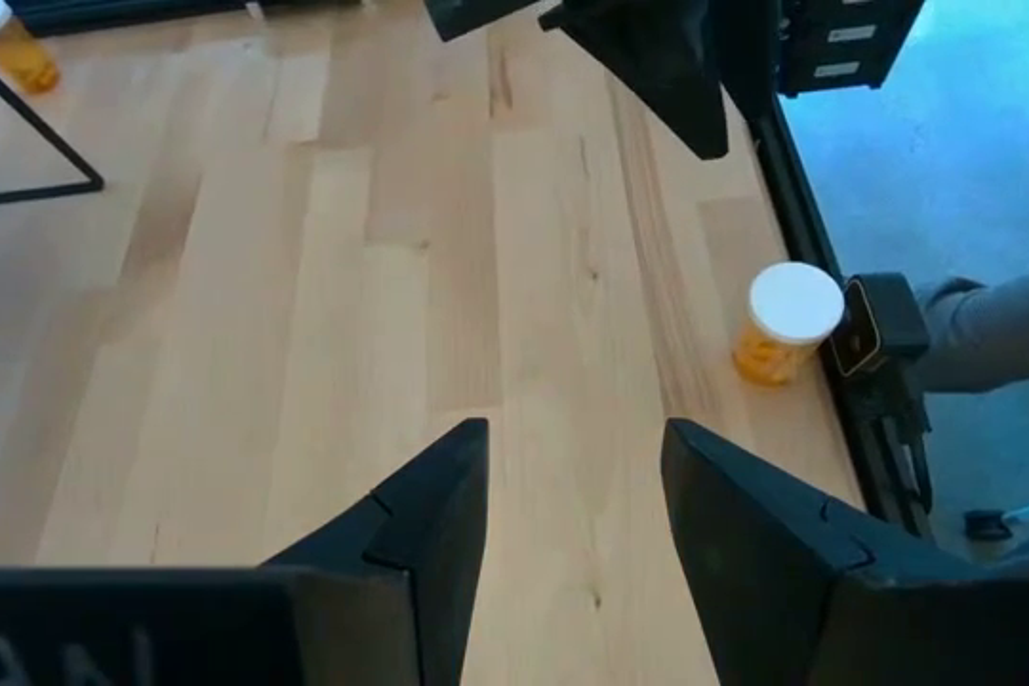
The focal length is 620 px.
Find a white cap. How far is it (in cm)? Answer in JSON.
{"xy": [793, 288], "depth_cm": 31.6}
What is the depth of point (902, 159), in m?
1.40
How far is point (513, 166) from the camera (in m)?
0.46
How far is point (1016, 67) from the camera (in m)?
1.49
